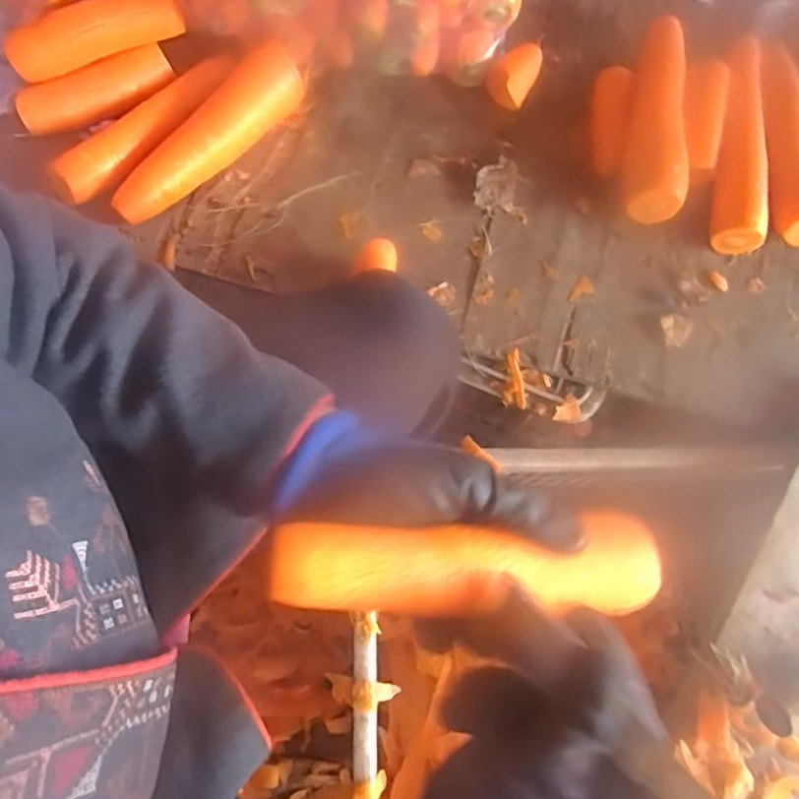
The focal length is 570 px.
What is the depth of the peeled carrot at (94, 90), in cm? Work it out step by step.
Edges: (20, 120), (170, 65)
Physical size ~ 15.5 cm
Size in the image = sqrt((170 - 20)**2 + (120 - 65)**2) = 160 px
Distance = focal length * physical size / size in the image = 570 * 15.5 / 160 = 55.2 cm
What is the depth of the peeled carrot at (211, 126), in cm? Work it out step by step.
Edges: (293, 57), (128, 222)
Physical size ~ 22.3 cm
Size in the image = sqrt((293 - 128)**2 + (222 - 57)**2) = 233 px
Distance = focal length * physical size / size in the image = 570 * 22.3 / 233 = 54.6 cm
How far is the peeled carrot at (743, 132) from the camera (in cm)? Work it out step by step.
Edges: (738, 41), (738, 254)
Physical size ~ 20.1 cm
Size in the image = 254 - 41 = 213 px
Distance = focal length * physical size / size in the image = 570 * 20.1 / 213 = 53.8 cm
